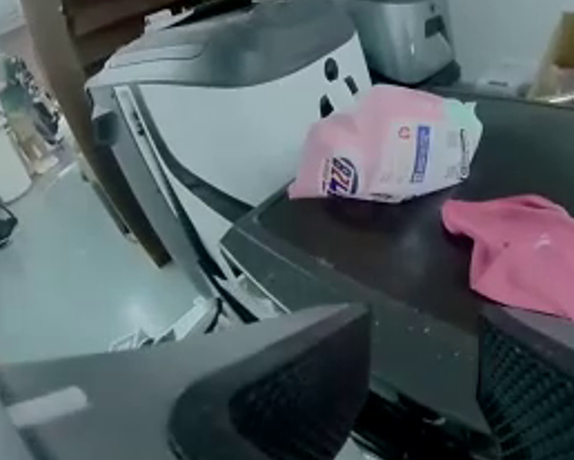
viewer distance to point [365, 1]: 36.4 inches
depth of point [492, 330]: 3.6 inches
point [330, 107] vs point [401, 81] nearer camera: point [330, 107]
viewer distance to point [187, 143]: 27.2 inches
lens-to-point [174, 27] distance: 27.4 inches
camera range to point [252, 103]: 23.5 inches
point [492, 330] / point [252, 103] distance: 22.8 inches
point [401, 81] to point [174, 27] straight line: 30.0 inches
